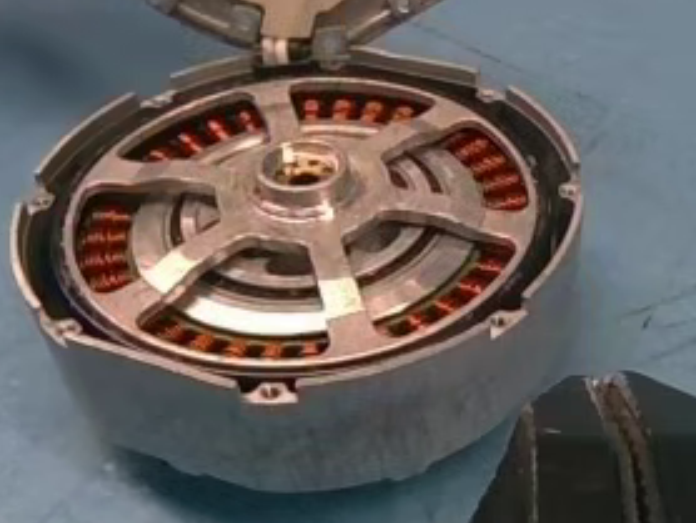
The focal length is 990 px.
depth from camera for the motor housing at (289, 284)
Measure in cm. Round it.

16 centimetres.

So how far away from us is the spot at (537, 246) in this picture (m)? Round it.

0.17 metres.

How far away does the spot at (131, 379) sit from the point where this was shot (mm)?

149 millimetres.

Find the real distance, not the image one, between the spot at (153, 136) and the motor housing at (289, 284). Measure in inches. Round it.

2 inches.

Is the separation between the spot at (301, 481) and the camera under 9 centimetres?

No.

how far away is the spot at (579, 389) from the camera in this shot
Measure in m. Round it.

0.09 metres.

